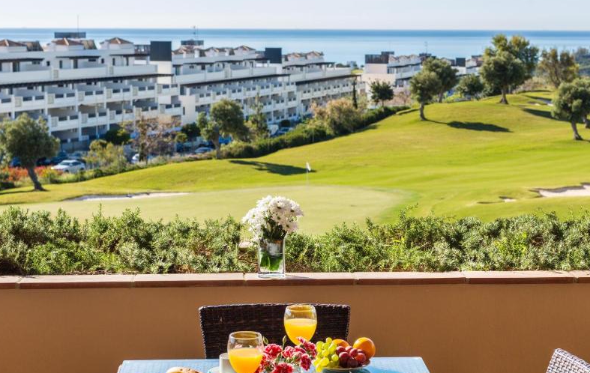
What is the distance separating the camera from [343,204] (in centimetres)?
1763

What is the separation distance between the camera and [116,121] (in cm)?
5553

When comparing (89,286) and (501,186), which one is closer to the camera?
(89,286)

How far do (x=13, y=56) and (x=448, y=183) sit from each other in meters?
40.0

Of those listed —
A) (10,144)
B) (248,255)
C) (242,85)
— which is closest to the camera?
(248,255)

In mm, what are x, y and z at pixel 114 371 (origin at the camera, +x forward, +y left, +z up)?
(3819, 802, -824)

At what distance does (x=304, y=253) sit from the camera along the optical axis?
14.3ft

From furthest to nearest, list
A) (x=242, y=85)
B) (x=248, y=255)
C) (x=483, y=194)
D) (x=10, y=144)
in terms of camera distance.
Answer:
(x=242, y=85) → (x=10, y=144) → (x=483, y=194) → (x=248, y=255)

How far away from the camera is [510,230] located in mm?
4727

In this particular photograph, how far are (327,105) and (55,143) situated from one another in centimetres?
1963

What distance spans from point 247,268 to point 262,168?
31.7 metres

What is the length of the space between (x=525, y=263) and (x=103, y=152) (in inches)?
1426

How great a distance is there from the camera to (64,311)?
3.82m

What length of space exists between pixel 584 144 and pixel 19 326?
3613 centimetres

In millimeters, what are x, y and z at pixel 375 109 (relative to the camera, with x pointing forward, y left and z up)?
(50424, -4662, 4426)

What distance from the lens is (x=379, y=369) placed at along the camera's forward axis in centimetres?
275

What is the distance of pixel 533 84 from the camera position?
195 ft

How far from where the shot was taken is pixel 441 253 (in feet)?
13.8

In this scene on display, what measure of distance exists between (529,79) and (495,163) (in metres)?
22.9

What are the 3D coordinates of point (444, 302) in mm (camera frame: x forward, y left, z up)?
(3897, -666, -521)

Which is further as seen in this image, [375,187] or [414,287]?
[375,187]

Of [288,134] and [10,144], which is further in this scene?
[288,134]

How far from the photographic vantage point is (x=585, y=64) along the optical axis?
55572 mm
